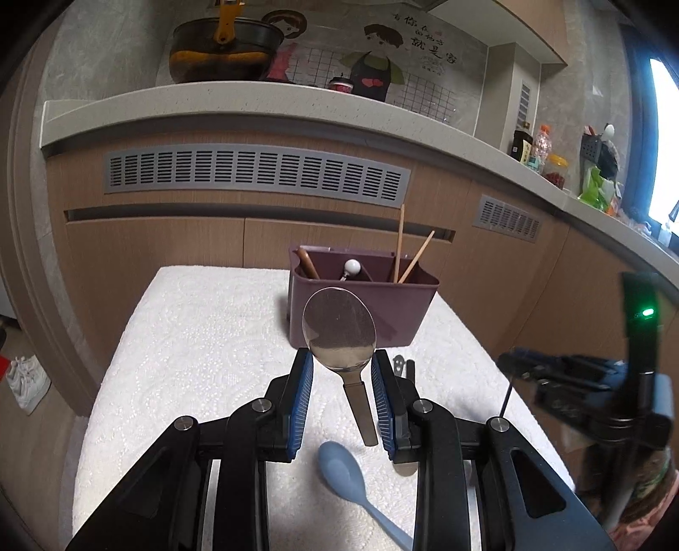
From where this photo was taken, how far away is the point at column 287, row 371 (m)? 0.287 metres
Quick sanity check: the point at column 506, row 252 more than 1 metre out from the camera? no
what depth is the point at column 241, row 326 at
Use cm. 33.3 centimetres
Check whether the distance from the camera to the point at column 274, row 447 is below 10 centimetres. yes
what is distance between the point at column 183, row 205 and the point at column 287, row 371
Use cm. 34.5 centimetres
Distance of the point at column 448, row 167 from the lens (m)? 0.456 metres
